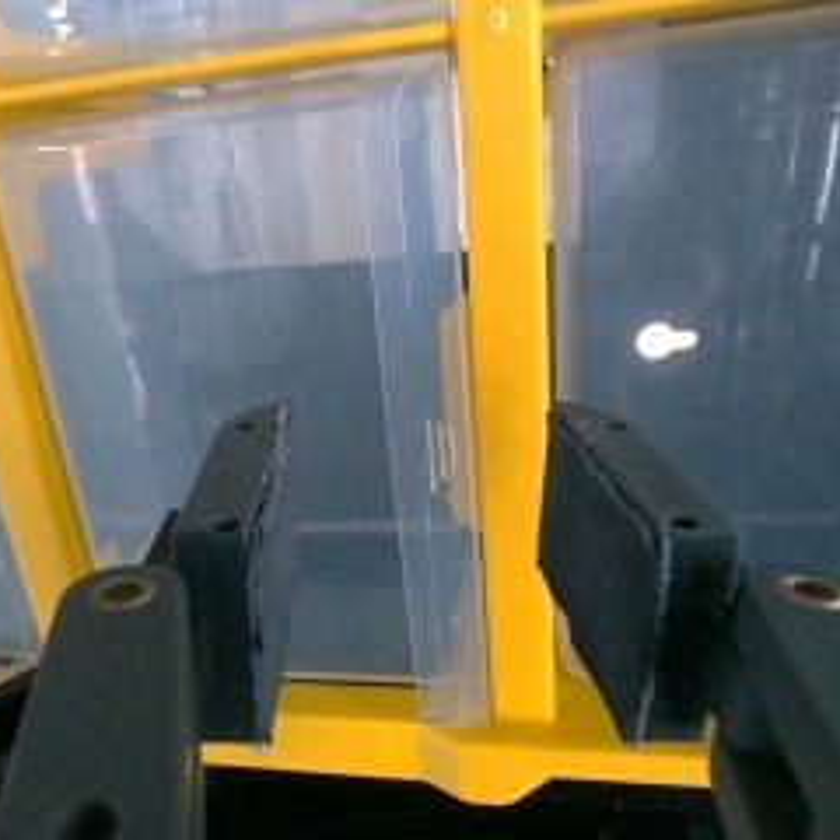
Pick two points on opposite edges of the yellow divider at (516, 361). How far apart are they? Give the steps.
Actual size ~ 1.2 cm
Opposite edges: (469, 362), (546, 361)
Size in the image = sqrt((546 - 469)**2 + (362 - 361)**2) = 77 px
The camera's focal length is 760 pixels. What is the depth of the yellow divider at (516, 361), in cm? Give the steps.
Distance from the camera = focal length * actual size / size in the image = 760 * 1.2 / 77 = 11.8 cm
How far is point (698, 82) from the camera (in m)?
0.112
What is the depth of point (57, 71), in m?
0.123
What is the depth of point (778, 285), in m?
0.123
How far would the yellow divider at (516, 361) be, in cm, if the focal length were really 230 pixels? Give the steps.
Distance from the camera = focal length * actual size / size in the image = 230 * 1.2 / 77 = 3.6 cm
